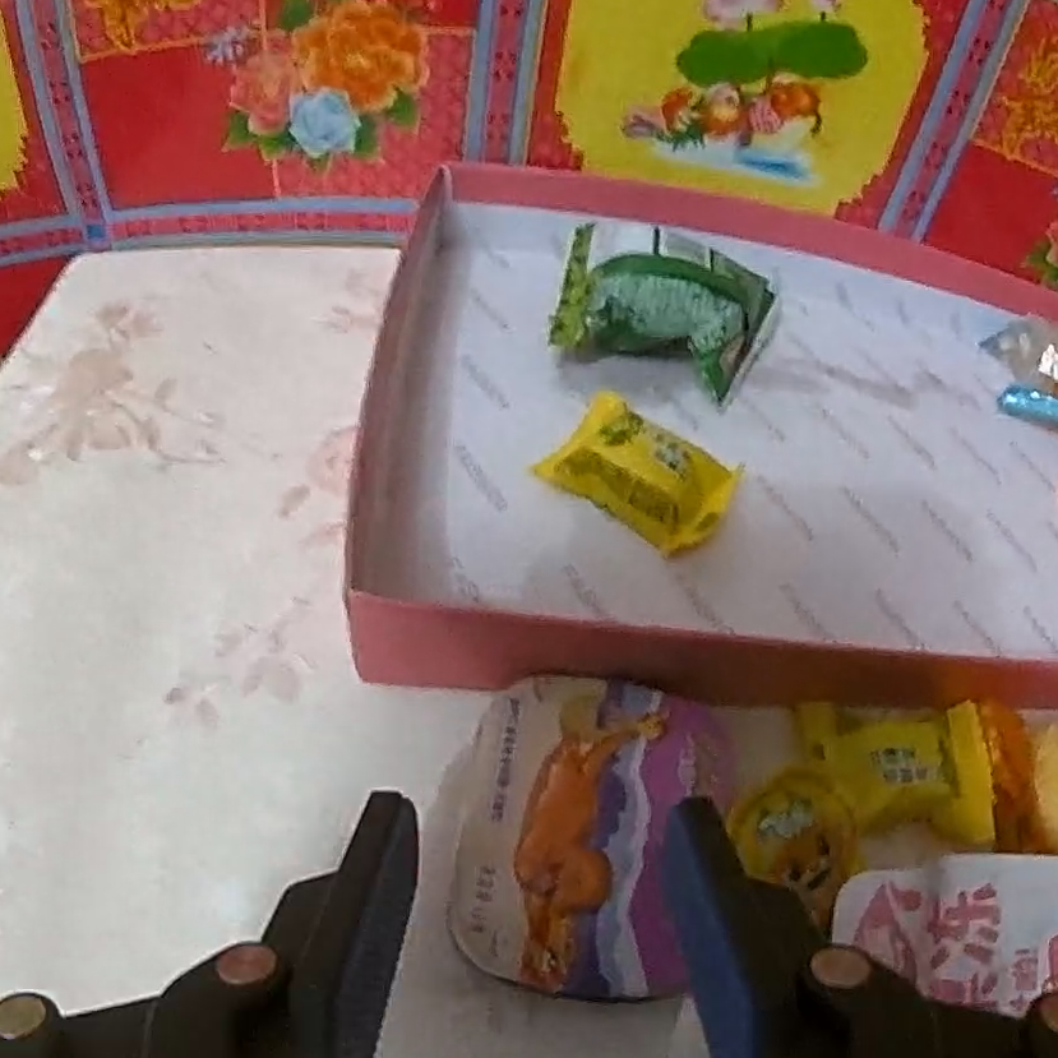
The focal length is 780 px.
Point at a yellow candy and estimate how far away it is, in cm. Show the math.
Position in the image: (619, 460)
Opposite edges: (574, 432), (720, 523)
Size in the image = √((720 − 574)² + (523 − 432)²) = 172 px
Actual size ≈ 4.1 cm
Depth = focal length × actual size / size in the image = 780 × 4.1 / 172 = 18.6 cm
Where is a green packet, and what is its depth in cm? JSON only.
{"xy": [677, 294], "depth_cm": 19.7}
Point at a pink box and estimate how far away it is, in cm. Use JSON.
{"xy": [896, 553], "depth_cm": 19.7}
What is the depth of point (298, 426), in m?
0.197
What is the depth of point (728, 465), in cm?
20.5
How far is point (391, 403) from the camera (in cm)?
18.4
